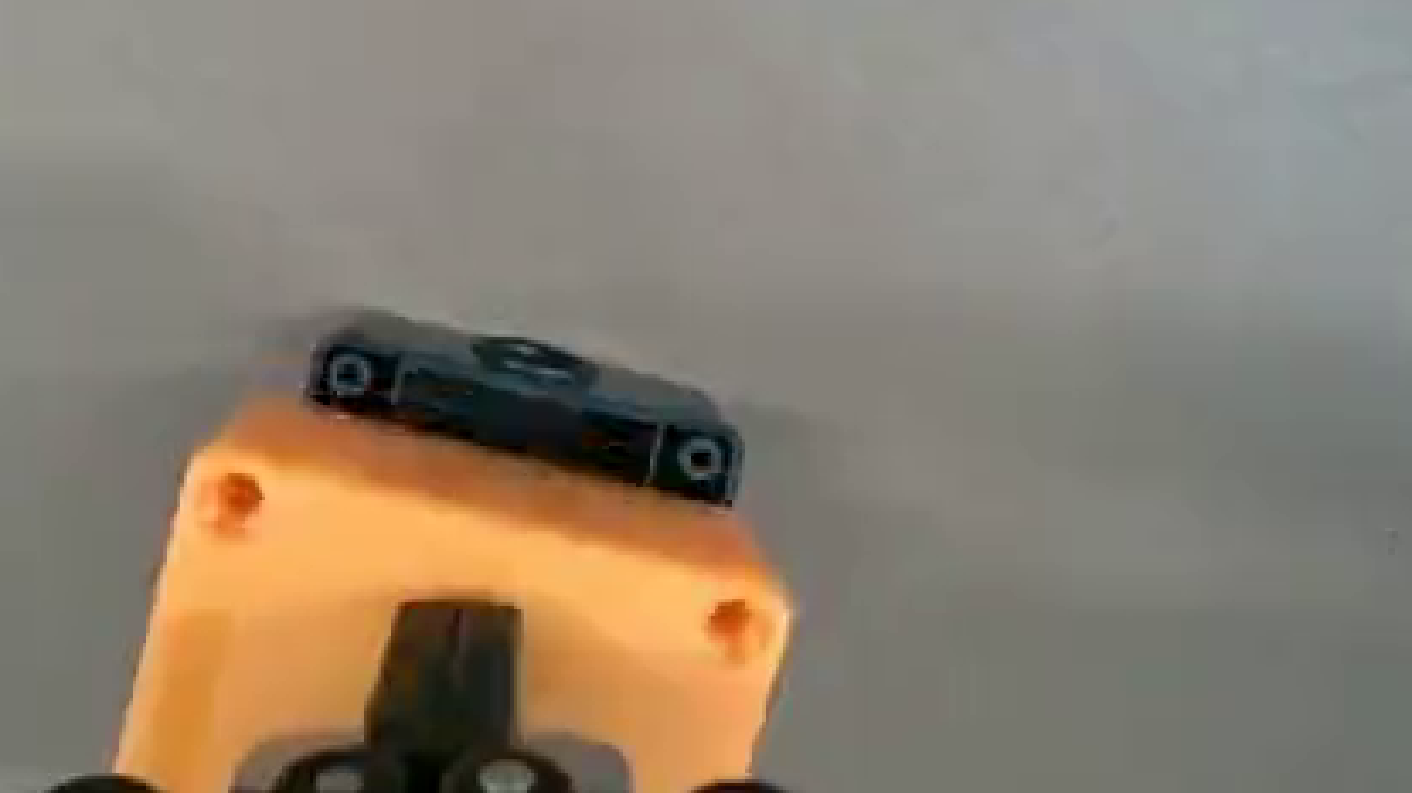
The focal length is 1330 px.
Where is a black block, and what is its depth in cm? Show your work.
Position in the image: (529, 406)
Opposite edges: (318, 347), (744, 453)
Span in pixels = √((744 - 318)² + (453 - 347)²) = 439 px
Physical span ≈ 6.9 cm
Depth = focal length · physical span / span in pixels = 1330 · 6.9 / 439 = 20.9 cm
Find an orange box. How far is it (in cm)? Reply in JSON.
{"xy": [427, 522], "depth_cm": 16.4}
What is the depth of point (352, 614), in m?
0.163
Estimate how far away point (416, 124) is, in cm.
23.4
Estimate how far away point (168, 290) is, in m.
0.236
